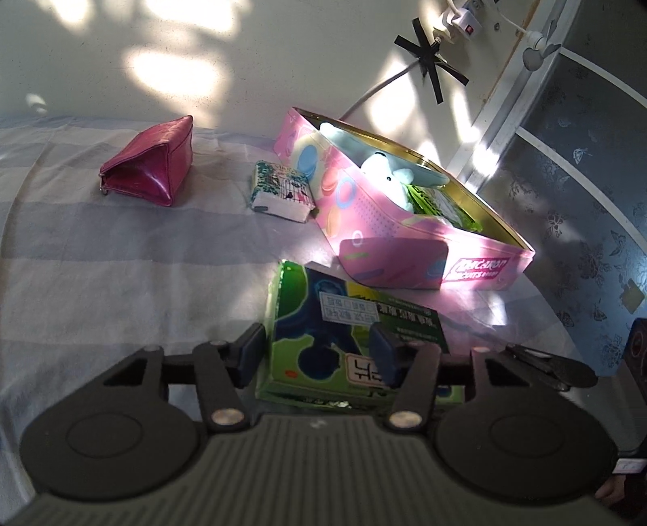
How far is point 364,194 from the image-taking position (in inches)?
9.07

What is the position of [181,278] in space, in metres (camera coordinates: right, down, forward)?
(-0.082, 0.011, 0.172)

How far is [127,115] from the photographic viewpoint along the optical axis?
1.086 ft

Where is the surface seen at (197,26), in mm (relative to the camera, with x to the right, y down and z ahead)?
(-157, -310, 288)

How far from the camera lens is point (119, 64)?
0.27 meters

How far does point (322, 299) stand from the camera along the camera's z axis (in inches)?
6.34

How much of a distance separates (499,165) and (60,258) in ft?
2.70

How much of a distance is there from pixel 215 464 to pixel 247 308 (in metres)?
0.13

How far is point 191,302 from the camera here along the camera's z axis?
0.533 ft

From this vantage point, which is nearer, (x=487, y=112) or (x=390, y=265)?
(x=390, y=265)

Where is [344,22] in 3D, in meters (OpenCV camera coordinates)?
(0.044, -0.366, 0.359)

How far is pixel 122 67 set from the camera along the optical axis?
0.28 metres

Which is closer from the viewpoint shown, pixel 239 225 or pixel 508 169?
pixel 239 225

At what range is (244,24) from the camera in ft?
1.03

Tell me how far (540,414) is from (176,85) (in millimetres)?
473

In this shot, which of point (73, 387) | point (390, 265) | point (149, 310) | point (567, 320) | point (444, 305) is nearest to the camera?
point (73, 387)

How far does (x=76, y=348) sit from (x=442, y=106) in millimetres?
703

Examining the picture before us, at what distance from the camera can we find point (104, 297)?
136 millimetres

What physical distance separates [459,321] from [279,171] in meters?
0.23

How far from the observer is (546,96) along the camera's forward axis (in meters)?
0.49

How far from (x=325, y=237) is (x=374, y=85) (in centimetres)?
36.0

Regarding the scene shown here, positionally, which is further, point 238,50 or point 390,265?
point 238,50

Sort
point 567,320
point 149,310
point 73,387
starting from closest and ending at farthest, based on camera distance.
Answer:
point 73,387 → point 149,310 → point 567,320
